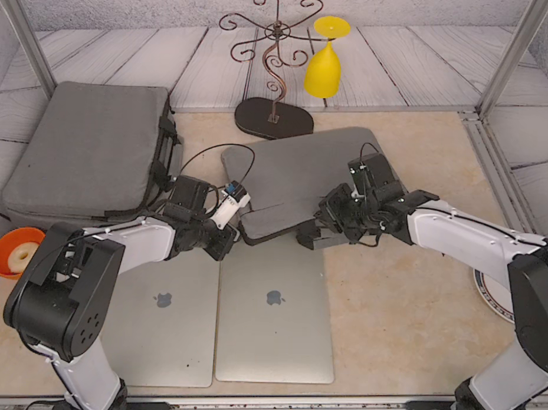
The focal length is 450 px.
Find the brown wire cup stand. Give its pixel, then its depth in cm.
(274, 116), 118.0 cm
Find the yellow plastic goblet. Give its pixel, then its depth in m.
(322, 66), 0.979 m
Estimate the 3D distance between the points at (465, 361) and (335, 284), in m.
0.266
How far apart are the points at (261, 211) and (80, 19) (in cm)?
62.2
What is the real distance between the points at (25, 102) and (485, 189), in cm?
113.3
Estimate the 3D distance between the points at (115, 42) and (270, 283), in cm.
68.5
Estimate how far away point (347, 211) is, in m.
0.799
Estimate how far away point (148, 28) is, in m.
1.086
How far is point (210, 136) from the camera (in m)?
1.181
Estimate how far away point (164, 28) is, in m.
1.085
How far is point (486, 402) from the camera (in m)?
0.625
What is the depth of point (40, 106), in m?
1.133
